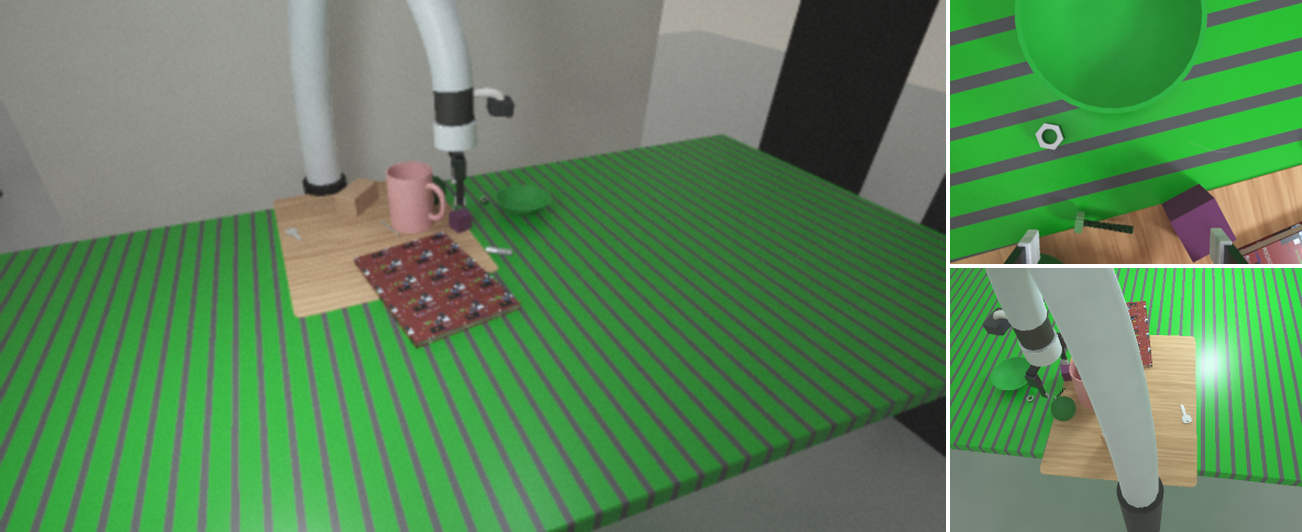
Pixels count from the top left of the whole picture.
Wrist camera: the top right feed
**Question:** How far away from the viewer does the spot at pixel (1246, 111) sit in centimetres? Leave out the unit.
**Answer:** 19.4

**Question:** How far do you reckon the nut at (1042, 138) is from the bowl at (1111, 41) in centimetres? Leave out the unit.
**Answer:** 7.8

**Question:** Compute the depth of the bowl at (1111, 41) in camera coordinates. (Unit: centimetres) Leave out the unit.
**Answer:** 18.1

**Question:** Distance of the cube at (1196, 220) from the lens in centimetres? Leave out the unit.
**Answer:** 16.7

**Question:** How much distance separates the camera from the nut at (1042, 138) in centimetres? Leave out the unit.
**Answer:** 18.3

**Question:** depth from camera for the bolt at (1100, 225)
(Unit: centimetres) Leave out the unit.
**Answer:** 18.6

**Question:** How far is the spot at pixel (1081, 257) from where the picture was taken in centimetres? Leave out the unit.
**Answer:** 19.8

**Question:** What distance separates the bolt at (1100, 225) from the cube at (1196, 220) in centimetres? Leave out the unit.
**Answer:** 6.4

